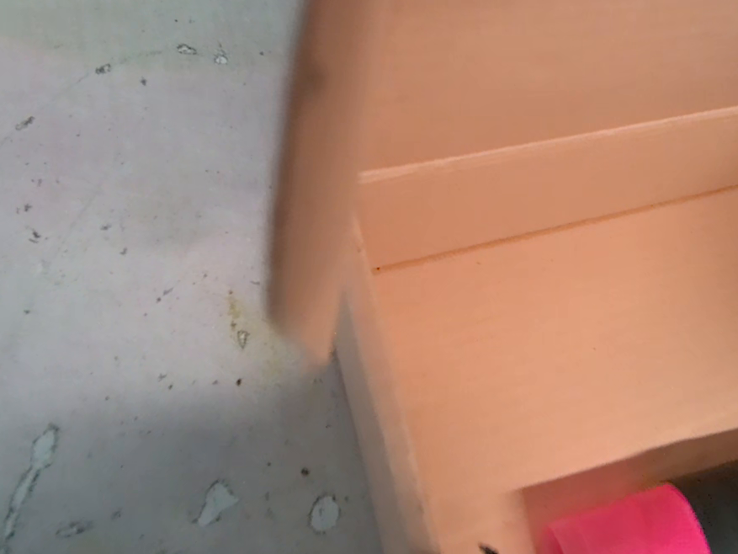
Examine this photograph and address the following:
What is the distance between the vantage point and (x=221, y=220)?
0.154m

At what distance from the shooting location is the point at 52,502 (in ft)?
0.441

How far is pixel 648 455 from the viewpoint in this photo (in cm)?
13.9

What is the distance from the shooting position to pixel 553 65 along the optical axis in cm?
8.1

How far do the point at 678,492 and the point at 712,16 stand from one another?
0.322 feet

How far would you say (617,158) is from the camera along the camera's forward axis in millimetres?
125

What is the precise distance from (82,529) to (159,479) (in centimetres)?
1.6

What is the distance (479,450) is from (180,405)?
7.0 cm

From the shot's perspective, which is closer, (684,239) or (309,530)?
(309,530)

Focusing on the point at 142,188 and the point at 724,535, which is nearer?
the point at 724,535

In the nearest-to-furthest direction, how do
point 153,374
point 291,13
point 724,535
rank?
1. point 724,535
2. point 153,374
3. point 291,13

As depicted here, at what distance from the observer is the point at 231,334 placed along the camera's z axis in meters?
0.146

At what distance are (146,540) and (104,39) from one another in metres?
0.121

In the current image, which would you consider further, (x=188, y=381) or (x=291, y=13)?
(x=291, y=13)

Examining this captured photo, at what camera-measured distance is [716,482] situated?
12.7cm

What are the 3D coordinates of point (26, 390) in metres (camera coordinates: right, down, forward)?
(-0.074, 0.023, 0.140)

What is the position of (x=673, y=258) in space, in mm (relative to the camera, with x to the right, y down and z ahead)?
(91, -5, 157)

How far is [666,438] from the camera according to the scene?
14.1cm

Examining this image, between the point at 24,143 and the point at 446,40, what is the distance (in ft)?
0.420

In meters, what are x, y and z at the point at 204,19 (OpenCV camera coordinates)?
(-0.046, -0.070, 0.171)

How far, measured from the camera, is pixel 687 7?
0.074 m

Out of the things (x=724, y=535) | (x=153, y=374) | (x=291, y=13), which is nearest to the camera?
(x=724, y=535)

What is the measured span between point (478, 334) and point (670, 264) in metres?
0.064
